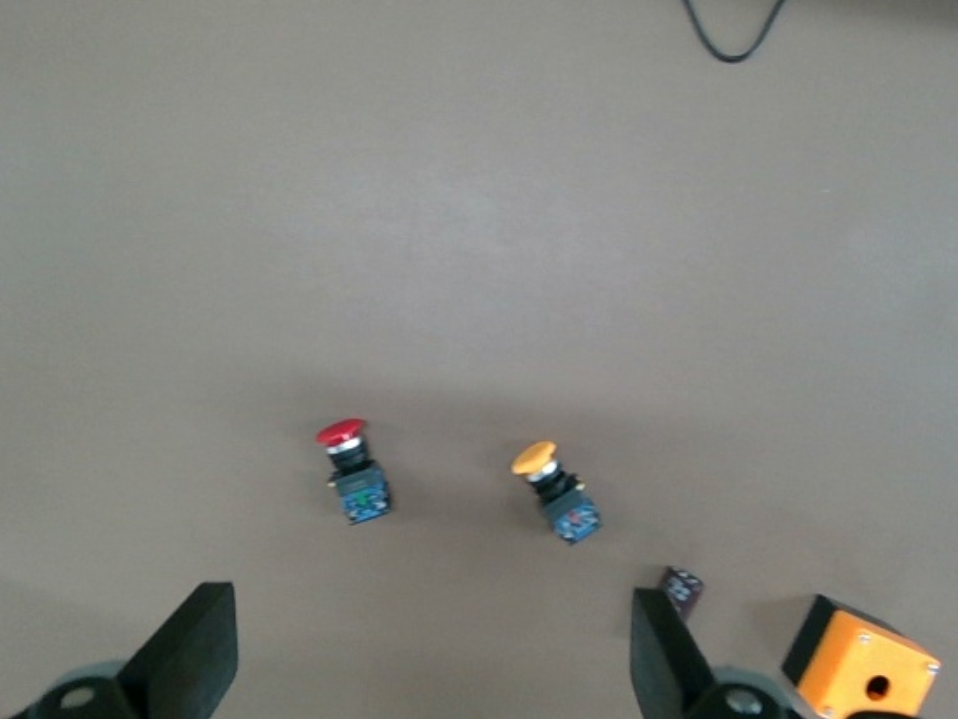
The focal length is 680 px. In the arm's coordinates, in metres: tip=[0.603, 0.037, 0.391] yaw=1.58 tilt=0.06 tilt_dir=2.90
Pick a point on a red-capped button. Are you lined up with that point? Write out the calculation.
Red-capped button: at (346, 430)
Where the gripper would land: (459, 405)
Gap right in the picture ≈ -0.088 m
Gap up in the picture ≈ -0.015 m
Picture right, in the arm's axes = (cos(yaw), sin(yaw)) = (cos(1.58), sin(1.58)) = (-0.009, 1.000)
Picture up, in the arm's axes = (-sin(yaw), cos(yaw)) = (-1.000, -0.009)
Move = gap right · picture right + gap up · picture up = -0.088 · (-0.009, 1.000) + (-0.015) · (-1.000, -0.009) = (0.016, -0.088) m
New position = tip + move = (0.603, 0.037) + (0.016, -0.088) = (0.619, -0.051) m
Distance to move = √(0.016² + (-0.088)²) = 0.089 m
Lined up (within 0.02 m)? 0.089 ≥ 0.02, so no
